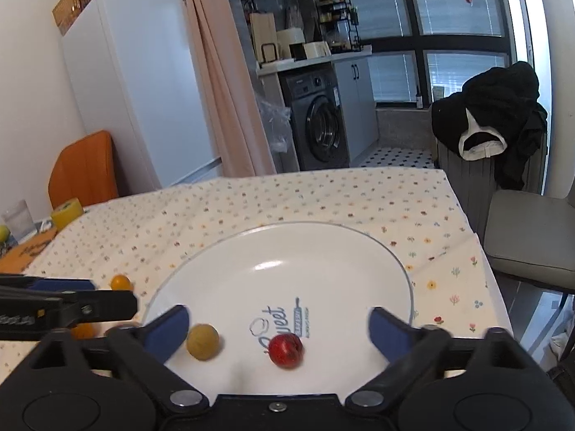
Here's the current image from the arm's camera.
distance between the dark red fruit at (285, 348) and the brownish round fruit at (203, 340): 6.4 cm
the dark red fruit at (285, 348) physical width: 2.4 cm
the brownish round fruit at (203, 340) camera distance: 21.5 cm
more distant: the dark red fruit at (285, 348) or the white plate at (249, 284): The white plate
